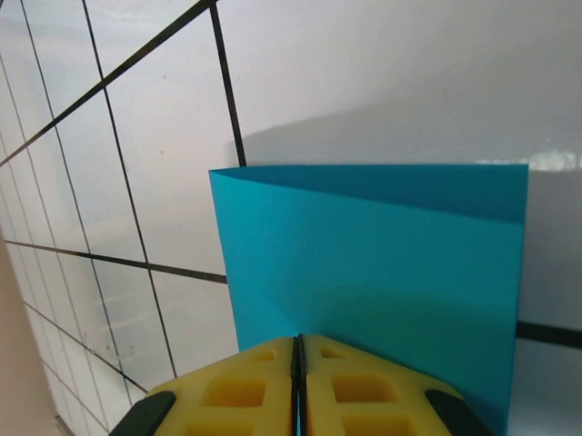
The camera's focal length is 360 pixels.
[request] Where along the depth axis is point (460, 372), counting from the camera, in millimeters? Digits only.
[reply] 65
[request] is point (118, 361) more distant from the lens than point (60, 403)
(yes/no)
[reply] no
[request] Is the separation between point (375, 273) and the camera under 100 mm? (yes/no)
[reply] yes
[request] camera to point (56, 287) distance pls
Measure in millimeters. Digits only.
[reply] 379
